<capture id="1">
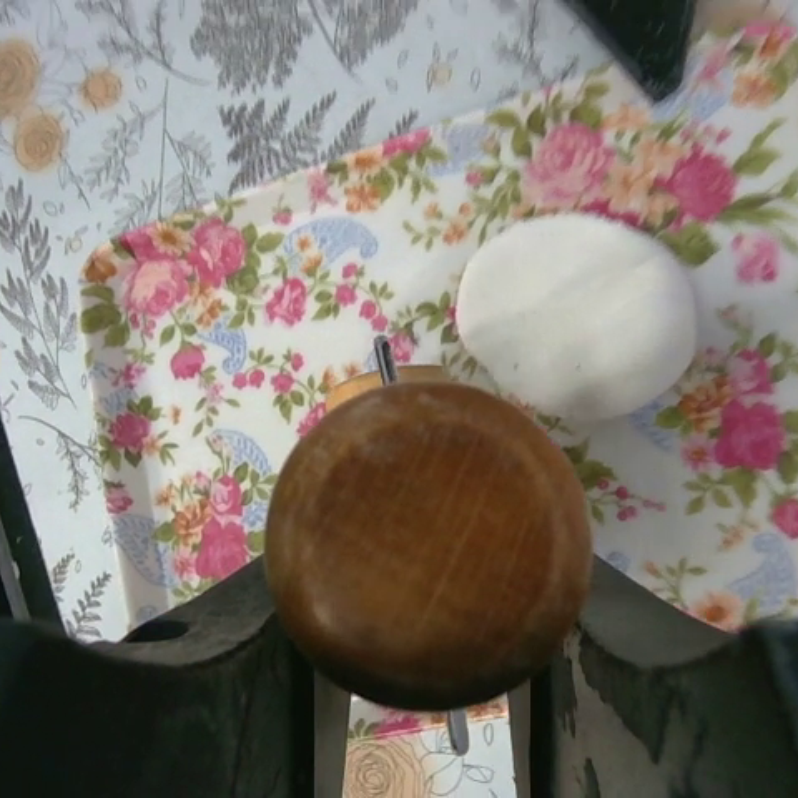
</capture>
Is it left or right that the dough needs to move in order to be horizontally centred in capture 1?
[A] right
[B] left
[B]
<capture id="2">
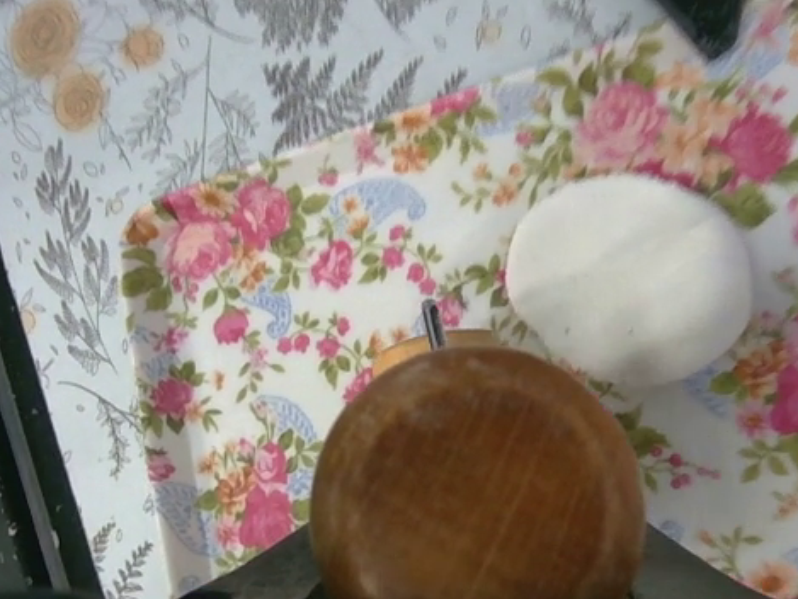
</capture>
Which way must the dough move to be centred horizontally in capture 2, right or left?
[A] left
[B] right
[A]
